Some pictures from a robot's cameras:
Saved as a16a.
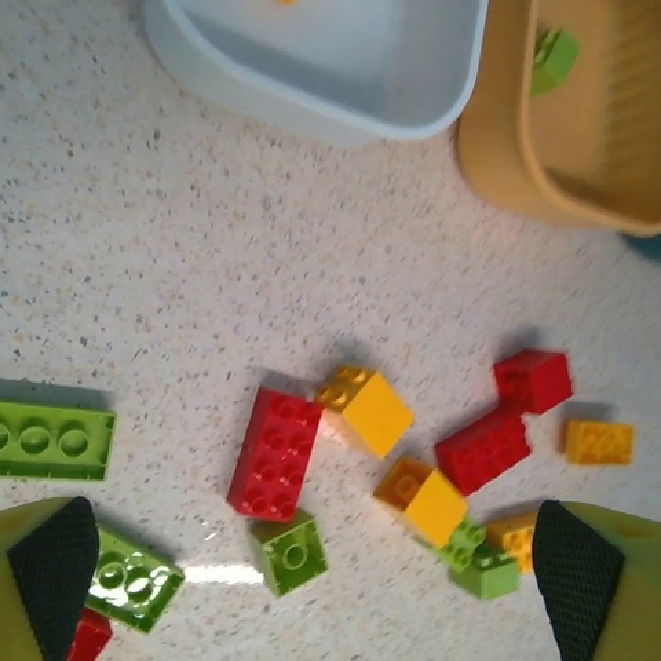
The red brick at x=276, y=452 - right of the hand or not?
nope
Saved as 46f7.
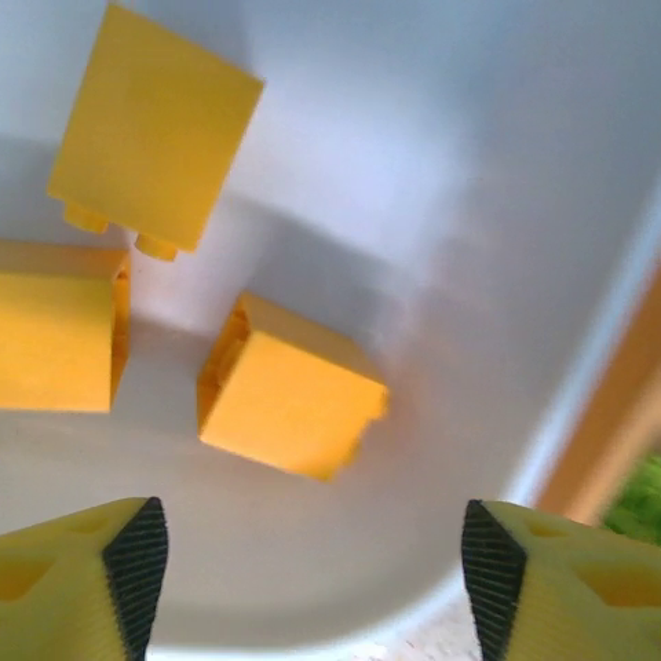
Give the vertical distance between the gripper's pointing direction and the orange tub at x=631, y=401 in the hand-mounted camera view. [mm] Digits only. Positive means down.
-8
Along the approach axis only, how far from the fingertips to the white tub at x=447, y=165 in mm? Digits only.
85
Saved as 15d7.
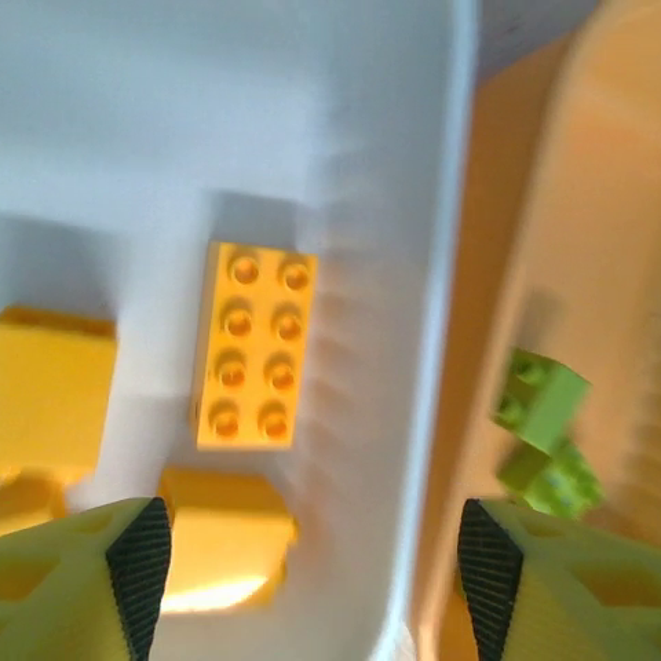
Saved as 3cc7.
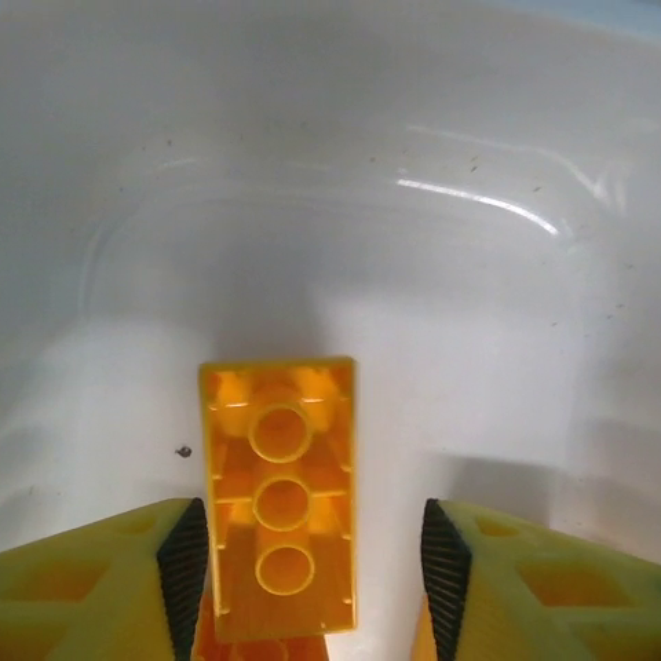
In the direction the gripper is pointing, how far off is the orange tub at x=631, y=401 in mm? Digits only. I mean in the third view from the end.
28
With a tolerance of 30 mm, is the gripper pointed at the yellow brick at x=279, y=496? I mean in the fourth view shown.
yep
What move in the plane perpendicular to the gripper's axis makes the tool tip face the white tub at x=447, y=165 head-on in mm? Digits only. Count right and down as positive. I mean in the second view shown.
+36, -46
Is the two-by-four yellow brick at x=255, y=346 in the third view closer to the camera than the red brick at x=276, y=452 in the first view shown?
yep
